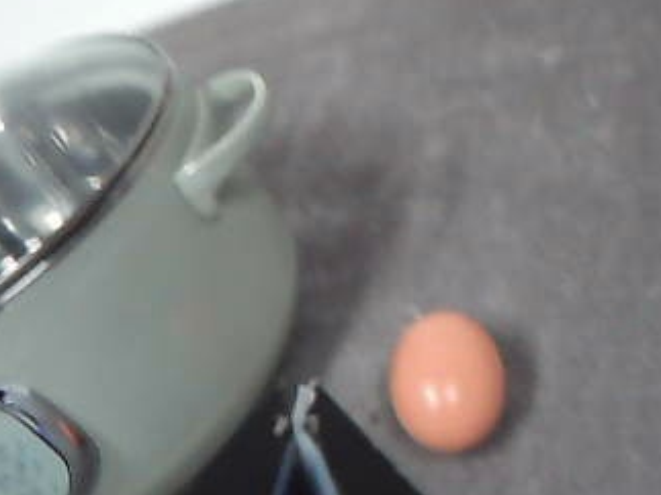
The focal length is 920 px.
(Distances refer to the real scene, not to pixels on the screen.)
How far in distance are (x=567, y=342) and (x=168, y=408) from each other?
0.522 ft

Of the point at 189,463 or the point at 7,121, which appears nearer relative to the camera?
the point at 189,463

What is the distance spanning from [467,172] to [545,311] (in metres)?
0.12

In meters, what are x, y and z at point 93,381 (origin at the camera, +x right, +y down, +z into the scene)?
(-0.087, 0.049, 0.335)

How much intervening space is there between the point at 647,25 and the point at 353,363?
252 mm

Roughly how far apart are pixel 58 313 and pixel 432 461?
0.15 metres

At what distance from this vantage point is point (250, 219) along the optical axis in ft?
1.30

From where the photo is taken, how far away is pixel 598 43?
51.2 centimetres

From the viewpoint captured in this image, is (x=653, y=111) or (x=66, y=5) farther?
(x=66, y=5)

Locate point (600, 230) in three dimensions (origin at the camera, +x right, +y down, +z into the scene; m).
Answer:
(0.117, -0.008, 0.407)

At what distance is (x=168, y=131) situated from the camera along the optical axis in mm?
365

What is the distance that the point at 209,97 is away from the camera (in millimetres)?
402

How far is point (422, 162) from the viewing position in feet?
1.67

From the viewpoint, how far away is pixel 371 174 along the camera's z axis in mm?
519

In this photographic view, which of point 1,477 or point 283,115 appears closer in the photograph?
point 1,477

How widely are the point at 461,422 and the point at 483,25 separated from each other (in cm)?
32.8

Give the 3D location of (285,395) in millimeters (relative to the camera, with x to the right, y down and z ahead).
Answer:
(-21, 68, 422)

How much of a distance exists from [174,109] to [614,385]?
0.665ft

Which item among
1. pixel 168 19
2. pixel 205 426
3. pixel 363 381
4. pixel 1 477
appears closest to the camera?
pixel 1 477

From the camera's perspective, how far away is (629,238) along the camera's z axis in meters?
0.40

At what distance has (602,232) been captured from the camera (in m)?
0.41

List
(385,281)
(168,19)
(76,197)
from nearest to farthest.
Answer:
(385,281)
(76,197)
(168,19)

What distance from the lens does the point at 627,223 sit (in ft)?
1.32
